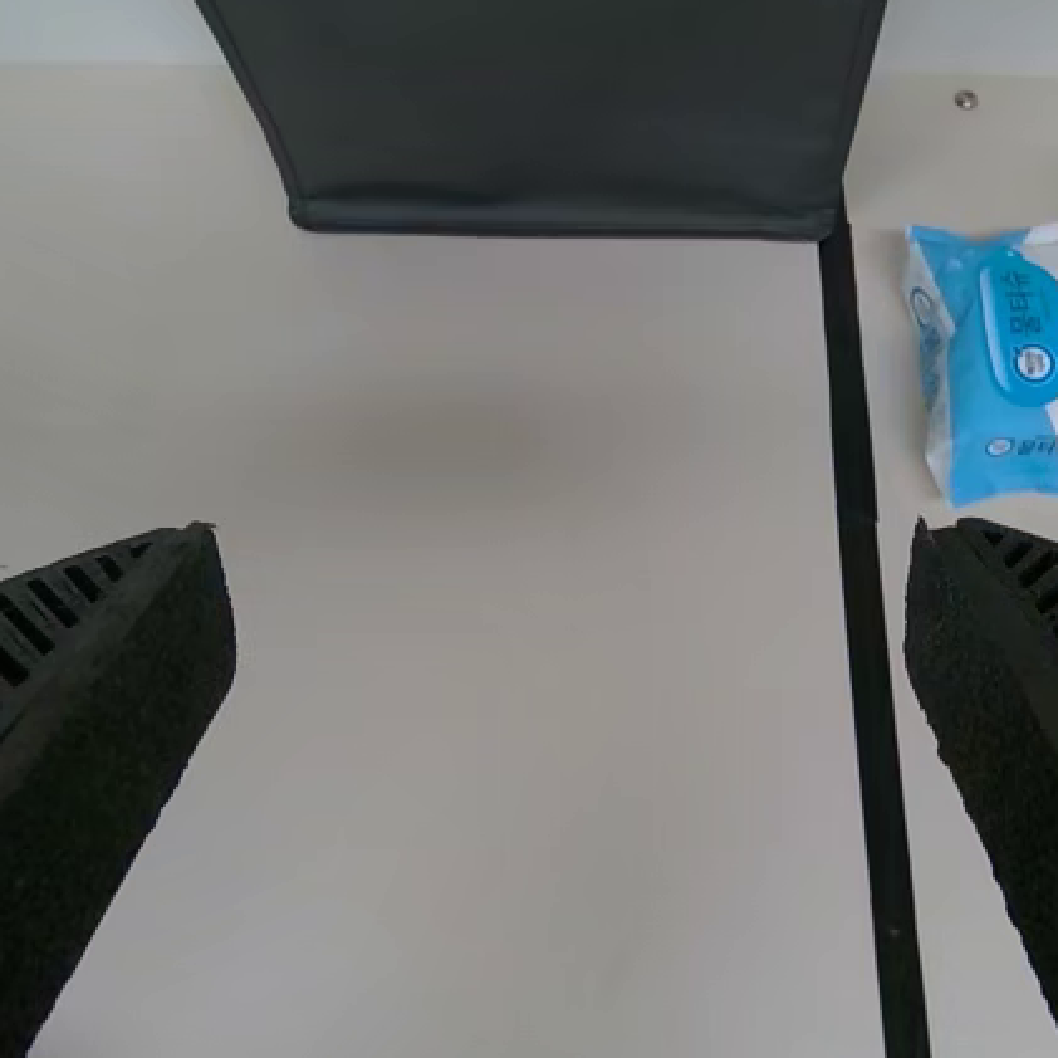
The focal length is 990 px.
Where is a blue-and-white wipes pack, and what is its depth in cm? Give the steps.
Location: (1026, 418)
Opposite edges: (998, 236), (1032, 490)
Size in pixels = √((1032 - 998)² + (490 - 236)²) = 256 px
Physical size ≈ 12.5 cm
Distance = focal length × physical size / size in pixels = 990 × 12.5 / 256 = 48.3 cm
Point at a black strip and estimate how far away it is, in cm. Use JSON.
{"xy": [903, 1001], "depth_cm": 38.5}
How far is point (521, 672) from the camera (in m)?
0.437
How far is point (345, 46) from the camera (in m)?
0.427
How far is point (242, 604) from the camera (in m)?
0.448
